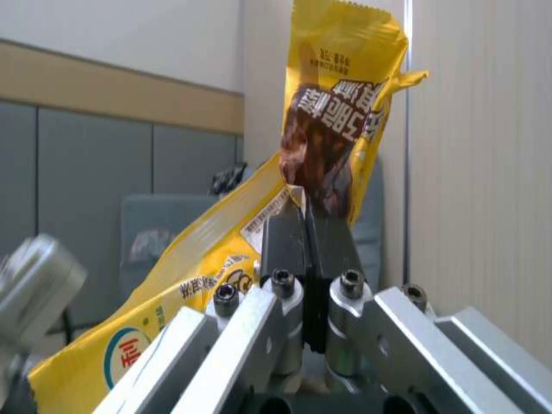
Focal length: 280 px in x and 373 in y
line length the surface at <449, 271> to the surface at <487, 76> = 1.2 ft
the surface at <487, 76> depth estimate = 2.2 ft
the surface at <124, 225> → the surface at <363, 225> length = 4.0 ft
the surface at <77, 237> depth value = 4.8 ft
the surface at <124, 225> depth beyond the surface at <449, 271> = 2.3 ft
